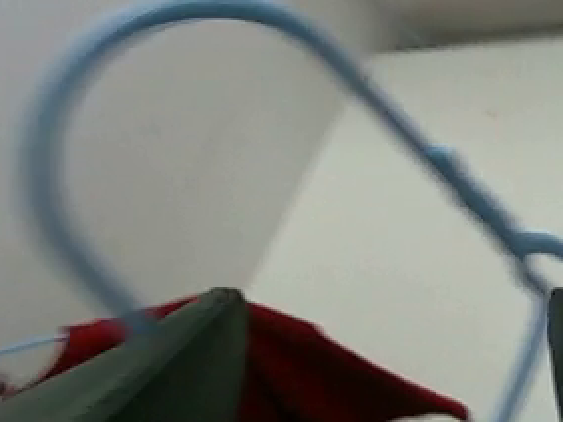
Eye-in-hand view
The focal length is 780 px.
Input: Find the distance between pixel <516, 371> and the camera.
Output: Around 25.1 inches.
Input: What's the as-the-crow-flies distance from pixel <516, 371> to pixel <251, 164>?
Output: Around 18.0 inches.
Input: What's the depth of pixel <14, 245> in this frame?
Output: Around 31.6 inches.
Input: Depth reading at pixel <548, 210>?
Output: Around 28.8 inches.
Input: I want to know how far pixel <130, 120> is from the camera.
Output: Around 34.3 inches.
